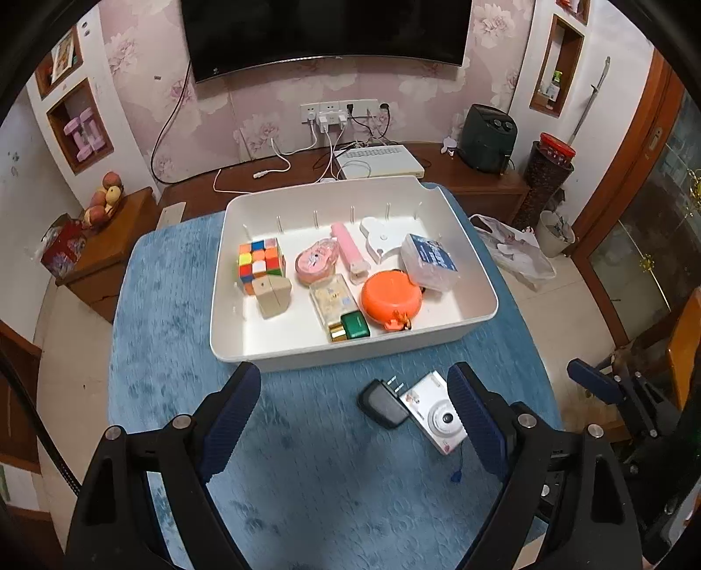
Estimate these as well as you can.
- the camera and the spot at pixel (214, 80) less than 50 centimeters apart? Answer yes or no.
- No.
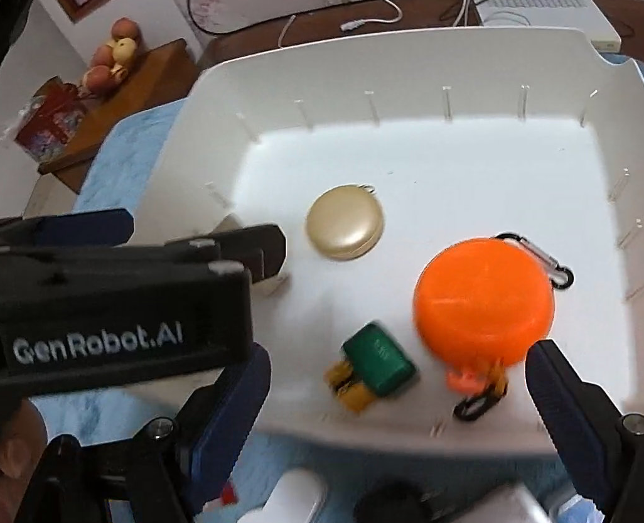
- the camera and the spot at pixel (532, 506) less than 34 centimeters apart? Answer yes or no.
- Yes.
